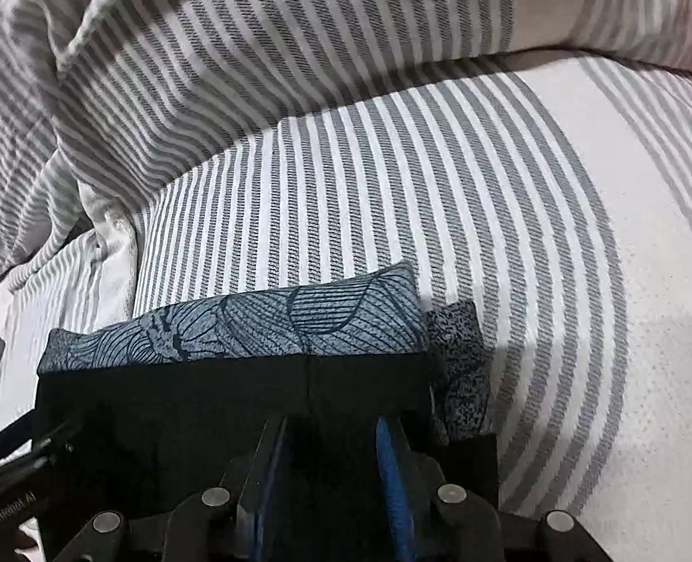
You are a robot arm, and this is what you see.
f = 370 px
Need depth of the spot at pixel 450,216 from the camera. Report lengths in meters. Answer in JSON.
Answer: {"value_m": 0.197}
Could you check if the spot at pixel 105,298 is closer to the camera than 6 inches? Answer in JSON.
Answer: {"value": false}
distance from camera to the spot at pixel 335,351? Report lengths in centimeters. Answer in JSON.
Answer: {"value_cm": 13.0}
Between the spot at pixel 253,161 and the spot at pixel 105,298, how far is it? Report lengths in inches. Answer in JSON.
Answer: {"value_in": 7.0}
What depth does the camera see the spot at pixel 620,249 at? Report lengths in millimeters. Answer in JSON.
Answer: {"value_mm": 156}
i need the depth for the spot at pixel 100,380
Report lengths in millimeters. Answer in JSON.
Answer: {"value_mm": 148}
